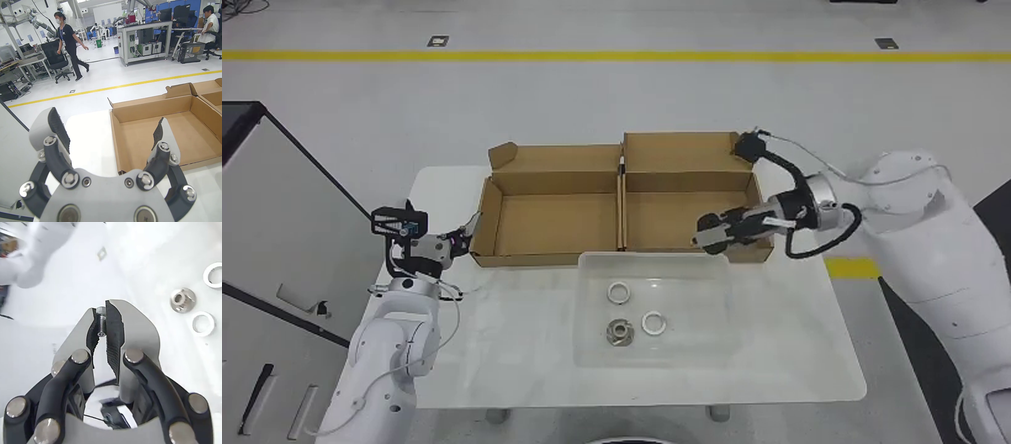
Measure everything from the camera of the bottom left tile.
[INFO] the shiny metal nut at (182,299) width: 0.054m.
